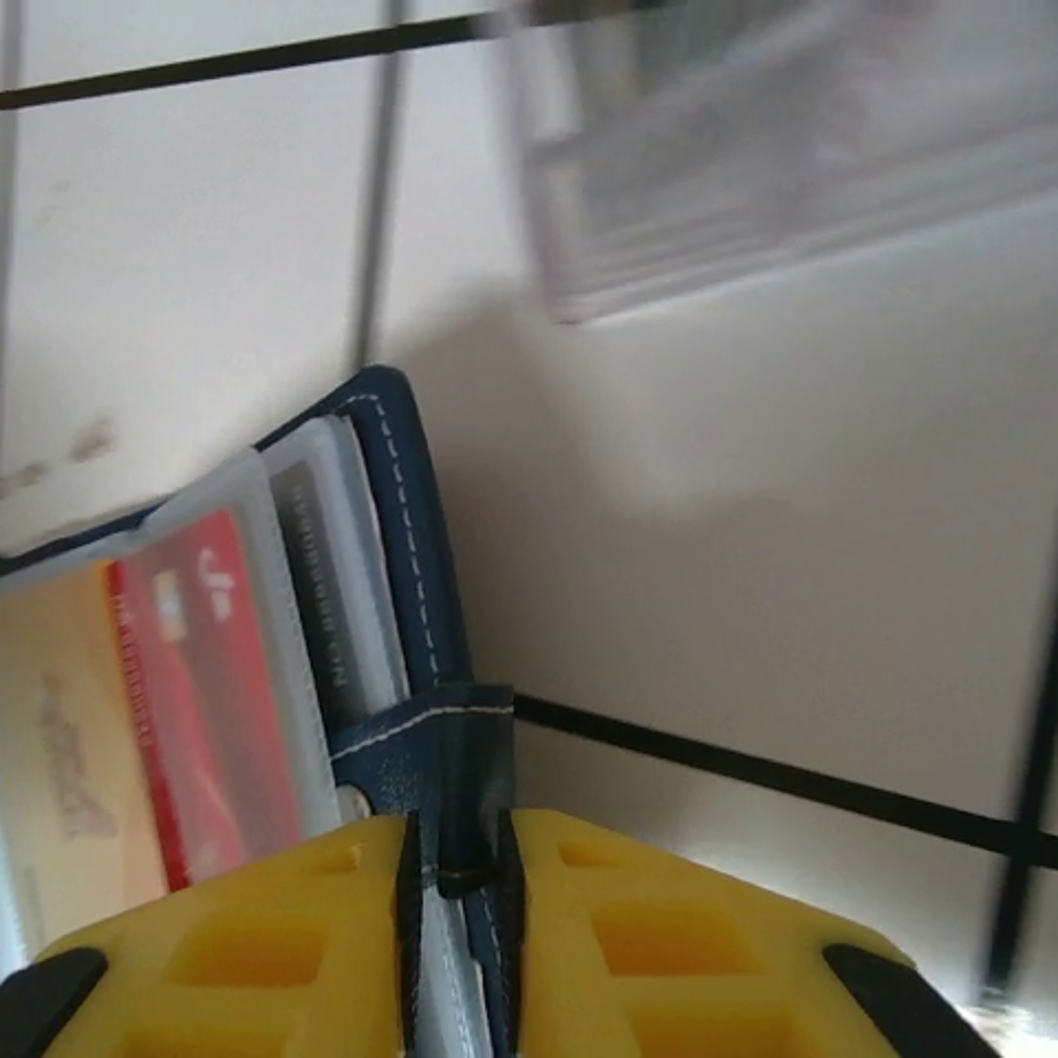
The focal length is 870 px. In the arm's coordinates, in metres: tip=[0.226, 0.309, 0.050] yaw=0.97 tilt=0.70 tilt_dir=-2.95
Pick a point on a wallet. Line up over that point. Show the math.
Wallet: pixel (428, 759)
Spot straight below the gripper: (459, 859)
Gap right in the picture ≈ -0.006 m
Gap up in the picture ≈ 0.009 m
Picture right, in the arm's axes = (cos(yaw), sin(yaw)) = (cos(0.97), sin(0.97)) = (0.565, 0.825)
Picture up, in the arm's axes = (-sin(yaw), cos(yaw)) = (-0.825, 0.565)
Move = gap right × picture right + gap up × picture up = -0.006 × (0.565, 0.825) + 0.009 × (-0.825, 0.565) = (-0.011, 0.000) m
New position = tip + move = (0.226, 0.309) + (-0.011, 0.000) = (0.215, 0.309) m
Length of the move = √((-0.011)² + 0.000²) = 0.011 m
Lined up before moving (within 0.02 m)? 0.011 < 0.02, so yes
